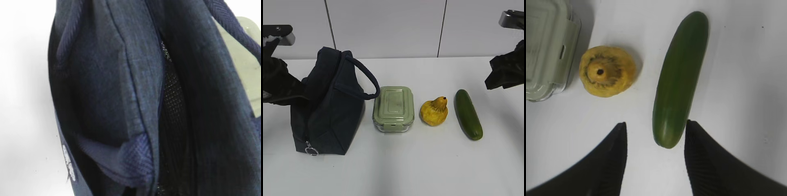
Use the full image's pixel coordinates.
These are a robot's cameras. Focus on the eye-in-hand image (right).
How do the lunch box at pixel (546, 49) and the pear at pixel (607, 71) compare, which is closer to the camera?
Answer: That would be the pear.
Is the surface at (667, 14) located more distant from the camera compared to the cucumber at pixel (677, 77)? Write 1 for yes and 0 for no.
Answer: 1
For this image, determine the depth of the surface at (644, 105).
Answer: Maybe 29.4 cm.
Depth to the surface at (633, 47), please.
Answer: Its depth is about 30.1 cm.
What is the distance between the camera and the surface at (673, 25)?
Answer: The depth is 28.9 cm.
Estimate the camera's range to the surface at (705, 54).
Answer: Its depth is about 27.8 cm.
